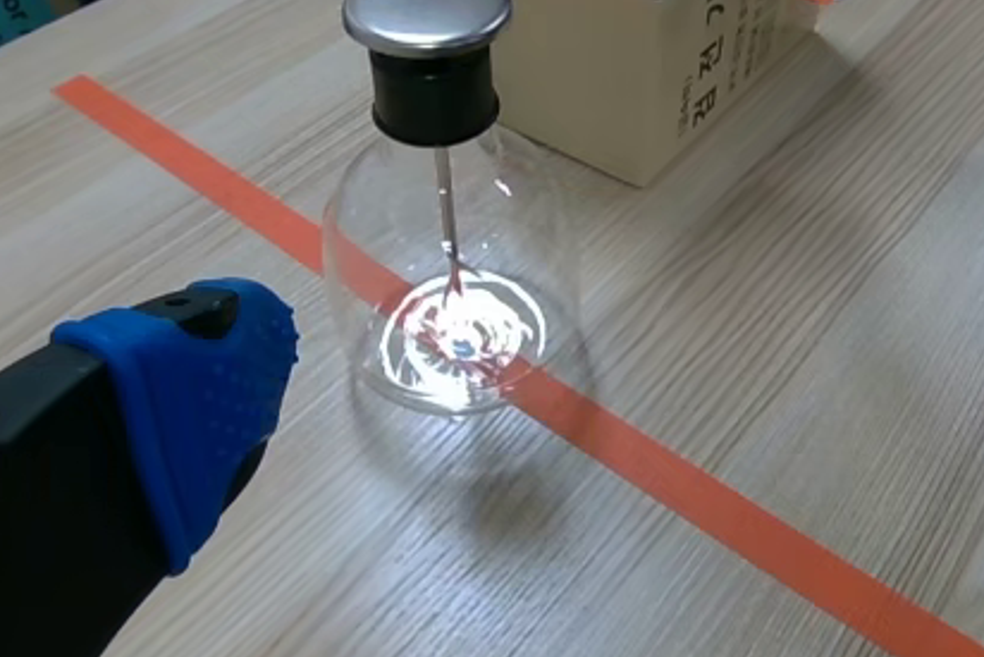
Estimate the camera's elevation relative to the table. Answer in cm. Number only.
29.9

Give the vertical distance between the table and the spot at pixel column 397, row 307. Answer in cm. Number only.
5.7

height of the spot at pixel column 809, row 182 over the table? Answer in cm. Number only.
0.0

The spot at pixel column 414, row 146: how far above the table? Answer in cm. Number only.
11.0

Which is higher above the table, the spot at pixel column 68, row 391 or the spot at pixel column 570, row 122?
spot at pixel column 68, row 391

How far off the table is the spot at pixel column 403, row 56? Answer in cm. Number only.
14.7

